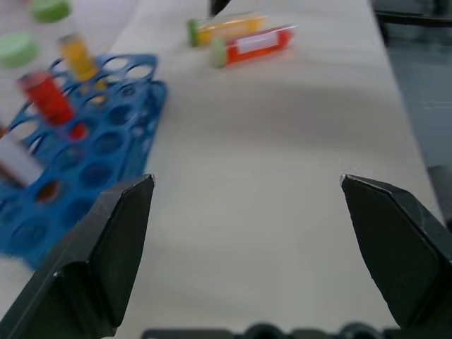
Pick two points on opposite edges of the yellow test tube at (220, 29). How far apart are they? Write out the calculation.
Actual size ≈ 11.6 cm
Opposite edges: (188, 33), (263, 24)
Apparent size = √((263 − 188)² + (33 − 24)²) = 76 px
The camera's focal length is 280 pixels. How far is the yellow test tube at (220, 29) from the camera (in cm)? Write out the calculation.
Depth = focal length × actual size ÷ apparent size = 280 × 11.6 ÷ 76 = 42.7 cm
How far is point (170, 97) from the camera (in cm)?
34.8
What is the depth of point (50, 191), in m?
0.220
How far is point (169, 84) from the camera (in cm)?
36.2
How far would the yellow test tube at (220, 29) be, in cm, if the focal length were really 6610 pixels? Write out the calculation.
Depth = focal length × actual size ÷ apparent size = 6610 × 11.6 ÷ 76 = 1008.9 cm
